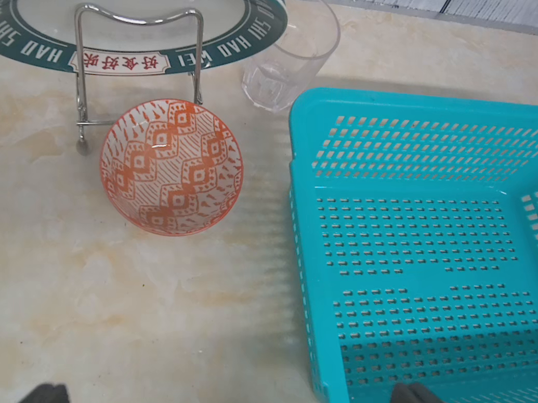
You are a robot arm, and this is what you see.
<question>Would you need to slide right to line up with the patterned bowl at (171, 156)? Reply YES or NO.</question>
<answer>NO.</answer>
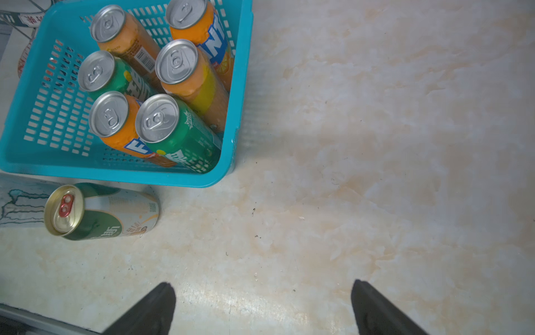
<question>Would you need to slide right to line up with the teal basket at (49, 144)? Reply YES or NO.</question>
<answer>NO.</answer>
